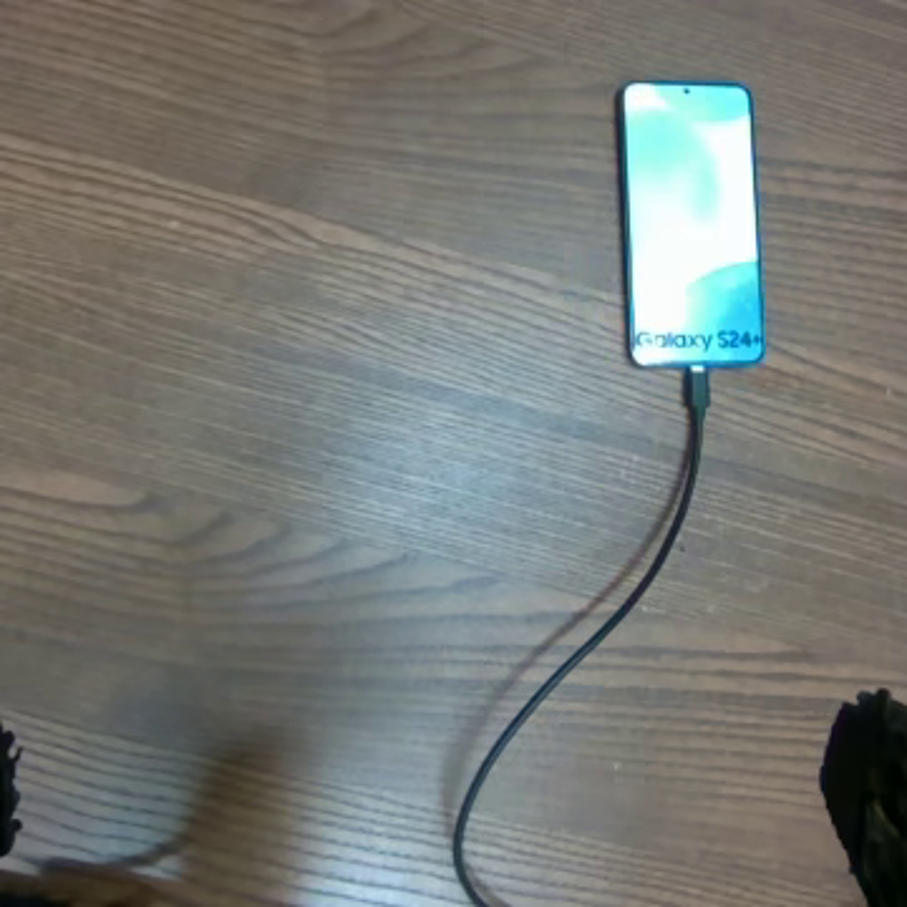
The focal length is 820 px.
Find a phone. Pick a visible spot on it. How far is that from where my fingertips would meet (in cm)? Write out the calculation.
Where the fingertips would meet: pixel (396, 744), depth ≈ 9.5 cm
Phone: pixel (696, 326), depth ≈ 43.8 cm
Ahead = object depth - fingertip depth = 43.8 - 9.5 = 34.3 cm
Right of the fingertips ≈ 15.7 cm
Down from the fingertips ≈ -10.3 cm
Total distance = sqrt(ahead^2 + right^2 + down^2) = sqrt(34.3^2 + 15.7^2 + (-10.3)^2) = 39.1 cm
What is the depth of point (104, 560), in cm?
40.8
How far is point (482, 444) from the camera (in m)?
0.431
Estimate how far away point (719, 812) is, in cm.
43.1
